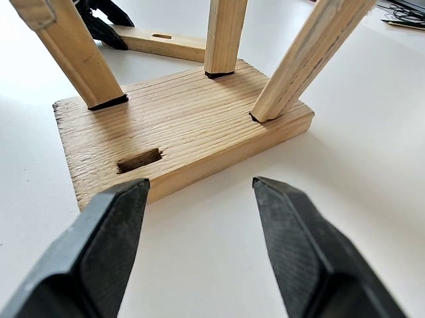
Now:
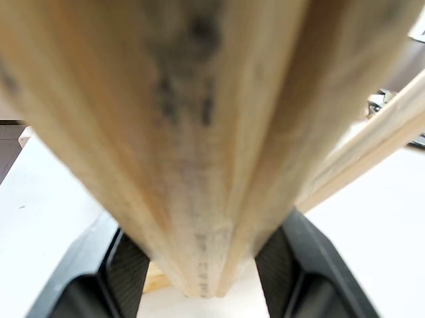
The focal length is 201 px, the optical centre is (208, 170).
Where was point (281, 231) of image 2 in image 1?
on the gripper
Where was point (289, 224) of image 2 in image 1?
moved
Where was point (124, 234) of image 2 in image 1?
on the gripper
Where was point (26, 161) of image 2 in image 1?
out of view
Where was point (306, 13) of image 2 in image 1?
out of view
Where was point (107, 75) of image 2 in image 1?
out of view
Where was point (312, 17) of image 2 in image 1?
out of view
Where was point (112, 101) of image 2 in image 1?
out of view
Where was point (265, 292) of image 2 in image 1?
on the gripper
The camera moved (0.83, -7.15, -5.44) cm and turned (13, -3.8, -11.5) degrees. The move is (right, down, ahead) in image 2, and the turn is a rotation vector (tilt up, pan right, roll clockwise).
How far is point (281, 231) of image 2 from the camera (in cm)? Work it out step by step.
Match in image 1: it moves with the camera, so can't triangulate
Estimated depth ≈ 6.4 cm
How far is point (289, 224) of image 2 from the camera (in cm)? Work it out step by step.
Match in image 1: it moved, so can't triangulate
Estimated depth ≈ 6.5 cm
